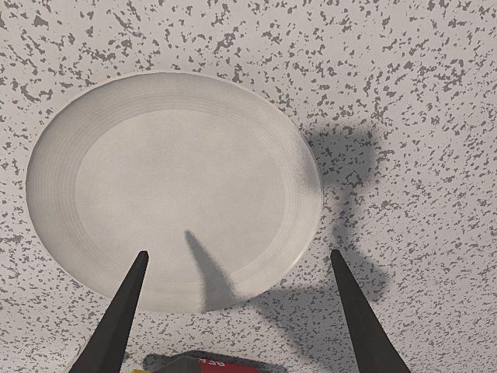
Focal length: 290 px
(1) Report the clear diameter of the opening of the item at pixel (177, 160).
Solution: 169 mm
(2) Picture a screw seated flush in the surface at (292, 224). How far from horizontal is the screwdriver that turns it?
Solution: 69 degrees
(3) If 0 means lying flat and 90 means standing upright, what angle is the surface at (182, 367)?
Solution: 73 degrees
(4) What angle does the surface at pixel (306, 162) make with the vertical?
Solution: 56 degrees
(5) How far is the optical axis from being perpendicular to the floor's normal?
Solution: 59 degrees
